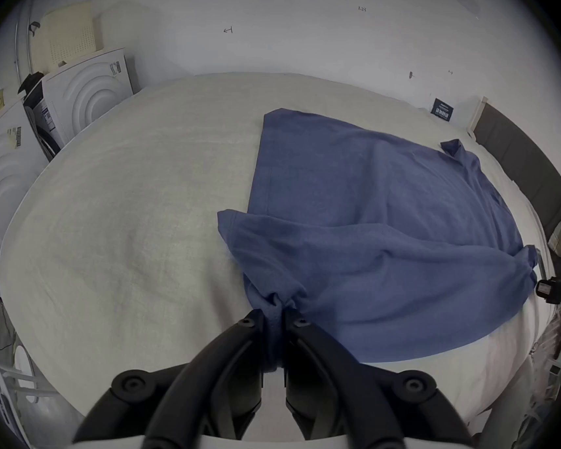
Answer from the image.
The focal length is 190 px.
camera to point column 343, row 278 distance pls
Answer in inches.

Roughly 6 inches.

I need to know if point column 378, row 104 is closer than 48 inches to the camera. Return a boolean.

True

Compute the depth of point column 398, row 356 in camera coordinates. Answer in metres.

Roughly 0.12 metres.

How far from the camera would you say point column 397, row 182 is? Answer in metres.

Roughly 0.24 metres.

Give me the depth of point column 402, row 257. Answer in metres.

Roughly 0.17 metres.

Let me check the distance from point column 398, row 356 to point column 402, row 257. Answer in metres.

Roughly 0.10 metres.

